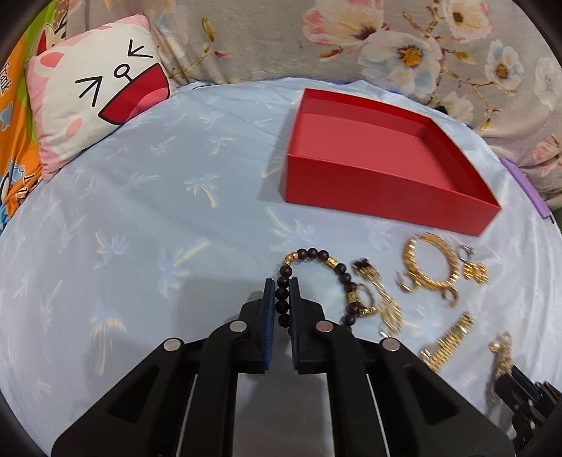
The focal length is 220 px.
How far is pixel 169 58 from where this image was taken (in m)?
0.384

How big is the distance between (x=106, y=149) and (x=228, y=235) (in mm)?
317

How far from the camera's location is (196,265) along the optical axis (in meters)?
0.148

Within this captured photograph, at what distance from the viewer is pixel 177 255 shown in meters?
0.151

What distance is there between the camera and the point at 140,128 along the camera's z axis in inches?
12.18

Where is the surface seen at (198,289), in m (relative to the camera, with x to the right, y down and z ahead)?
(-0.056, 0.042, 0.136)

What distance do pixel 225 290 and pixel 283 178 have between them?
13.0 cm

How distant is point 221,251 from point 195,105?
12.81 inches

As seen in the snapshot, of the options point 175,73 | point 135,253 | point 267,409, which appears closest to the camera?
point 267,409

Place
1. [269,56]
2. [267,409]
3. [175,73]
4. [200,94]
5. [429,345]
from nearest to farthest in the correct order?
[267,409] → [429,345] → [200,94] → [269,56] → [175,73]

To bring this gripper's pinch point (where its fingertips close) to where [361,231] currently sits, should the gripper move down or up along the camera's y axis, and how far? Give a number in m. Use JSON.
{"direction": "up", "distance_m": 0.032}

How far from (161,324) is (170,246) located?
6.4cm

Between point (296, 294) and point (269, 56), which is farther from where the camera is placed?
point (269, 56)

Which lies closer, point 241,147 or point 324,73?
point 241,147

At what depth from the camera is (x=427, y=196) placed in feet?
0.515

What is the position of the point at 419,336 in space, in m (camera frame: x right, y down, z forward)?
(0.098, 0.077, 0.117)

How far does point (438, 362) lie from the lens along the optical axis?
9.9cm

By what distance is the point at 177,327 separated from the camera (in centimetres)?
11.7

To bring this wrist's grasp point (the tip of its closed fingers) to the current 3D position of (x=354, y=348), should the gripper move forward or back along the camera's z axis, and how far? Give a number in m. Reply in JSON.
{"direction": "back", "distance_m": 0.068}

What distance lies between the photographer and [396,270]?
0.500 feet

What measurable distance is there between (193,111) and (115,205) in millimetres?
234

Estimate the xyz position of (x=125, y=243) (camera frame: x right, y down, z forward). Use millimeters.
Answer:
(-137, 13, 153)

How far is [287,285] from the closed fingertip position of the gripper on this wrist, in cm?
0.4

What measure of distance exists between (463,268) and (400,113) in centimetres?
27.4

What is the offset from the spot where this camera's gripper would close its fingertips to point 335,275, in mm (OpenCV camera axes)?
(39, -1, 19)

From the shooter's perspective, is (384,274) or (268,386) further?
(384,274)

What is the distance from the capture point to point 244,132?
283 millimetres
